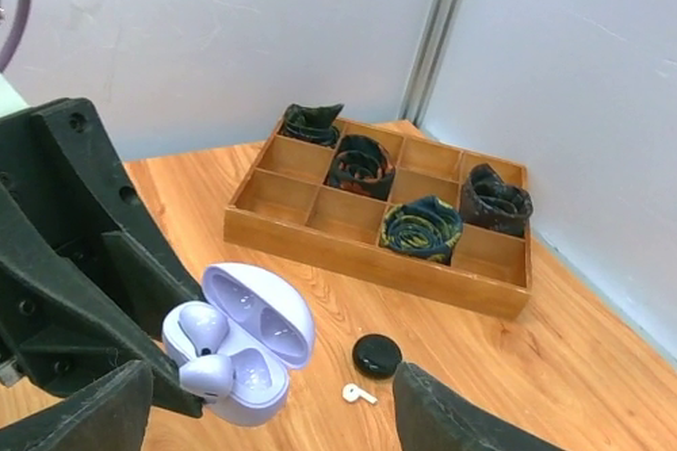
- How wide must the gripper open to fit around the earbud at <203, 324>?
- 13 millimeters
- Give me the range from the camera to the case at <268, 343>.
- 174 millimeters
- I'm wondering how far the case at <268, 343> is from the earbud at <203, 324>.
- 22 millimeters
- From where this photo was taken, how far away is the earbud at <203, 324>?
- 170 millimeters
